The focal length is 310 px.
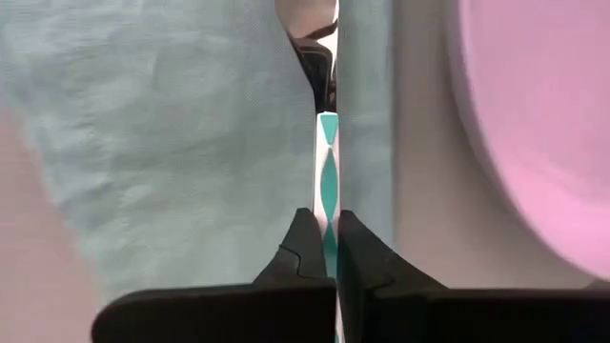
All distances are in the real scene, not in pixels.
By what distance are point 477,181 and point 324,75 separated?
3.40 inches

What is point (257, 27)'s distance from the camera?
0.105 meters

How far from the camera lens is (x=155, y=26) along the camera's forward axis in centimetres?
9.9

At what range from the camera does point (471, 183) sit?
138 millimetres

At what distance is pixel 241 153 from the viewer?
0.359ft

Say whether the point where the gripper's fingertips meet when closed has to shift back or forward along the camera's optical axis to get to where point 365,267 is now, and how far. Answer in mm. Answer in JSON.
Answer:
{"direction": "back", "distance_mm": 42}

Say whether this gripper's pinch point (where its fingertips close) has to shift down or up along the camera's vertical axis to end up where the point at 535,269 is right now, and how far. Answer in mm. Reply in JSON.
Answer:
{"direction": "down", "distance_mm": 30}

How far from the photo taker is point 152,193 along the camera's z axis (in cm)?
10.8

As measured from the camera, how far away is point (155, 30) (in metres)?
0.099

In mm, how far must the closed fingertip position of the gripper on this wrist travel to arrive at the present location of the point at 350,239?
28

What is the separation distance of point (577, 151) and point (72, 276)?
21.6 cm

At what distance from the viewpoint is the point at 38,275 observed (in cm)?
10.9

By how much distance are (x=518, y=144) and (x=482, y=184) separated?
0.073 ft

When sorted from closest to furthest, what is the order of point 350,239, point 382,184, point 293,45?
point 350,239, point 293,45, point 382,184

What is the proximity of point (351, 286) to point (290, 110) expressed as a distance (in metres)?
0.063

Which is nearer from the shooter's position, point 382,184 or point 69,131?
point 69,131

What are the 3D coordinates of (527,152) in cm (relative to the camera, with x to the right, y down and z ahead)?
(9.5, -0.9, 13.2)

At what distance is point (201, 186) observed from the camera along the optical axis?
110 mm

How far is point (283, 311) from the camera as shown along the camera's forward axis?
0.035m

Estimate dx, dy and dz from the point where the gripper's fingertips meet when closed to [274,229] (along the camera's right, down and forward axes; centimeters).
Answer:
(-2.3, 0.2, 1.1)

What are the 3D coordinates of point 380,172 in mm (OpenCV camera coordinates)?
(30, -1, 126)

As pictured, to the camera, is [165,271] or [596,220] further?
[596,220]

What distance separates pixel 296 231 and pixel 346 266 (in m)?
0.017

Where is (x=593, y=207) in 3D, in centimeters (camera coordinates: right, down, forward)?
(13.4, 1.5, 14.3)

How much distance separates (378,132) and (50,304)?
138 millimetres

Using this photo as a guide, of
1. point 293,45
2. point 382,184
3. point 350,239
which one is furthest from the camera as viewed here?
point 382,184

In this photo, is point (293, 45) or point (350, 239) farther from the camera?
point (293, 45)
